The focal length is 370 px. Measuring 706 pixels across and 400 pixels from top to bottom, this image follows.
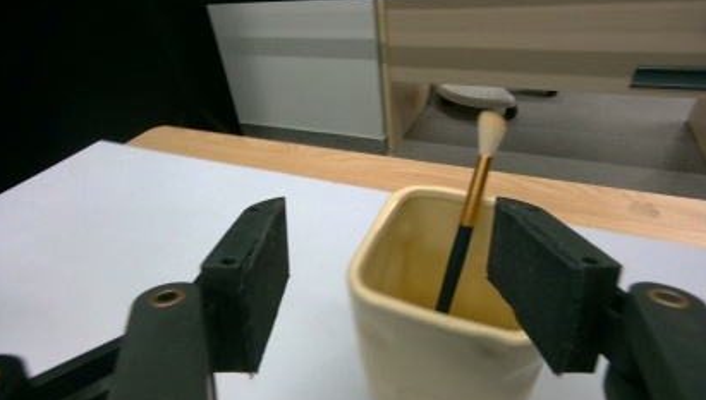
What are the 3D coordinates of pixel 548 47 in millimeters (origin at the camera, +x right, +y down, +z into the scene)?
(614, -479, 1157)

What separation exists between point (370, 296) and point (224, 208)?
28.4 cm

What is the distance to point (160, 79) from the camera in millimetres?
1424

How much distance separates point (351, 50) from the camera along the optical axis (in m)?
1.43

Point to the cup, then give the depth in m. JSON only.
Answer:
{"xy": [438, 337], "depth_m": 0.135}

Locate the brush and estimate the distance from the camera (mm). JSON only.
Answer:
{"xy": [469, 215], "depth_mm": 181}

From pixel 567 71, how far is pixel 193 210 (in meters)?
1.23

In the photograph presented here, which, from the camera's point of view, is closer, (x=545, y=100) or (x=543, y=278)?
(x=543, y=278)

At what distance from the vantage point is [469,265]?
0.693 ft

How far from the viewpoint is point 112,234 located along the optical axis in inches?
14.83

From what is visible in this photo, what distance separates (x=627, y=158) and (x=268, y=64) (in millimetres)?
1494

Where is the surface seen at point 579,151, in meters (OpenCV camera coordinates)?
(0.917, -0.194, 1.490)

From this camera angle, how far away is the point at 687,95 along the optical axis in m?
1.07

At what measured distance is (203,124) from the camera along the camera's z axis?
62.90 inches

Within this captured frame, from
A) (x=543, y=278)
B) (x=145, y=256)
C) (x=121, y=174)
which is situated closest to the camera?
(x=543, y=278)

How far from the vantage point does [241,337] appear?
0.07 m

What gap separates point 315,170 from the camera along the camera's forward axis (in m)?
0.46

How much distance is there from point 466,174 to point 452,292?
0.856 ft

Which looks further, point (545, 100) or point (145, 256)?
point (545, 100)
